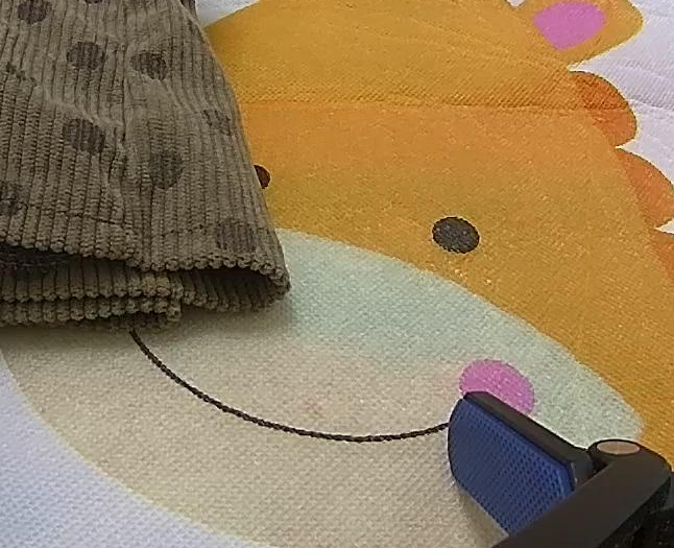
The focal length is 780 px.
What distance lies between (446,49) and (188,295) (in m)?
0.156

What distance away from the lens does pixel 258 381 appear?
0.161 meters

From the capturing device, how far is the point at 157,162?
6.62 inches

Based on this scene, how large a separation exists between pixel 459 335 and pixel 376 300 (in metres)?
0.021

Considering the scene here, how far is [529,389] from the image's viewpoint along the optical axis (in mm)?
168

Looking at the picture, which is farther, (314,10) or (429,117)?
(314,10)

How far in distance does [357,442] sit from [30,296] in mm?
74

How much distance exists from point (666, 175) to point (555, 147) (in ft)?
0.127

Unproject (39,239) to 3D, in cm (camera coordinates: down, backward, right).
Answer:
(-0.7, -14.8, -6.0)

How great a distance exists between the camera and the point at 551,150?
0.240m

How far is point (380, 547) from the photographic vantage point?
0.447 ft

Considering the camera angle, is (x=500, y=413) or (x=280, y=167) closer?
(x=500, y=413)

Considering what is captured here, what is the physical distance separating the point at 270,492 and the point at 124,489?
2.7cm

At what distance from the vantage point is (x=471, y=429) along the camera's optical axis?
13.4 centimetres

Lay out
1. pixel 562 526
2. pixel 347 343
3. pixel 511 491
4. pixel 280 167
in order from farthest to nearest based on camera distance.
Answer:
pixel 280 167
pixel 347 343
pixel 511 491
pixel 562 526

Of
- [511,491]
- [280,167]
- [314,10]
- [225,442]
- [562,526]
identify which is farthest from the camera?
[314,10]

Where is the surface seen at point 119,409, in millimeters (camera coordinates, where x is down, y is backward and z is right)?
(28, -151, -43)

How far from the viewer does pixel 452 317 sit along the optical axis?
0.182 metres

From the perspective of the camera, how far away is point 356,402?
0.526 feet

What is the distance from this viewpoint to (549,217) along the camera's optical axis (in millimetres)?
214

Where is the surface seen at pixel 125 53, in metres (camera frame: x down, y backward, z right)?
(-0.056, -0.186, -0.053)

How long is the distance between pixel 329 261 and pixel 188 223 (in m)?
0.041
